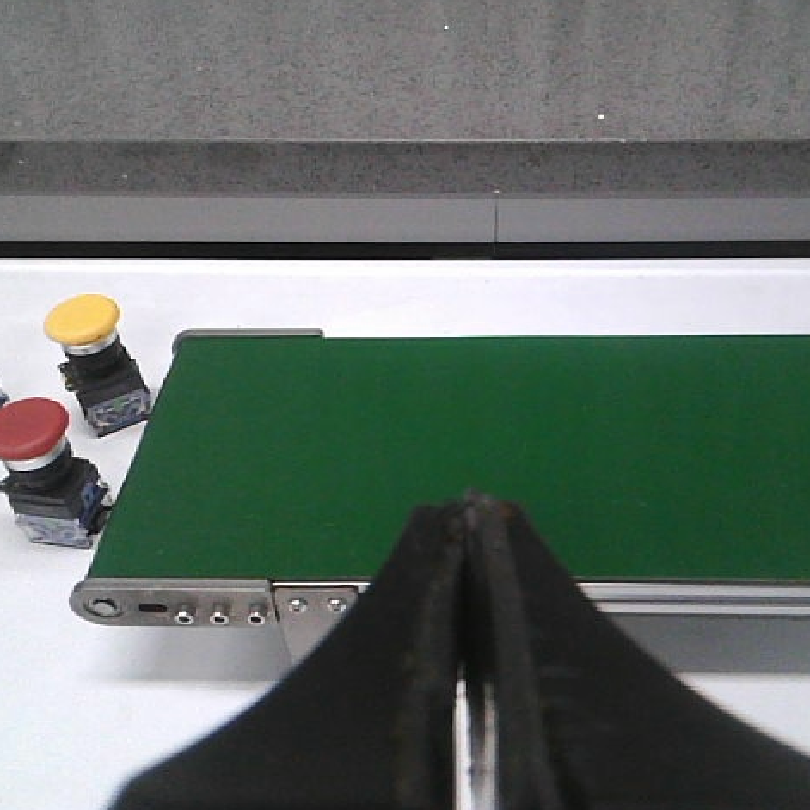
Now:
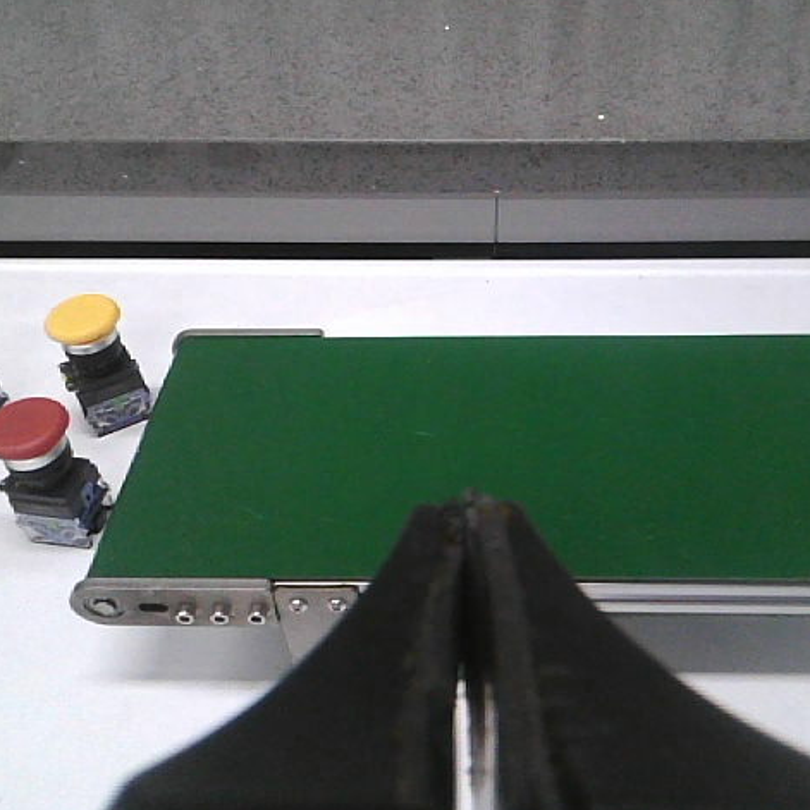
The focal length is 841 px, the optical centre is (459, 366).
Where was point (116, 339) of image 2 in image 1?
[115, 340]
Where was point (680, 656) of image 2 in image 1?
[678, 656]
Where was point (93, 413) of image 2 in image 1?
[93, 413]
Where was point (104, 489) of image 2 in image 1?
[103, 489]
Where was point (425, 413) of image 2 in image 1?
[424, 414]
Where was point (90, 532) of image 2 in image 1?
[89, 532]
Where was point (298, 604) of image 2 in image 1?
[297, 604]
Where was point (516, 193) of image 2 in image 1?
[516, 193]
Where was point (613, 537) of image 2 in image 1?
[612, 538]
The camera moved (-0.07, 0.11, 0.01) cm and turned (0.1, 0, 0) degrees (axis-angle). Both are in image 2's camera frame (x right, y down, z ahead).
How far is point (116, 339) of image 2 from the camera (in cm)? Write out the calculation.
Same point in image 1: (115, 340)
Lens distortion: small
Without the rotation = (115, 340) rotated by (-0.1, 0, 0) degrees = (115, 341)
Parallax in y = 341 − 339 = 2 px, too small to triangulate
Depth ≈ 46.6 cm
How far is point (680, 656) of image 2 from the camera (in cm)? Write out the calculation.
Same point in image 1: (678, 656)
Lens distortion: small
Without the rotation = (678, 656) rotated by (-0.1, 0, 0) degrees = (678, 658)
Parallax in x = 678 − 680 = -2 px, too small to triangulate
Depth ≈ 38.7 cm
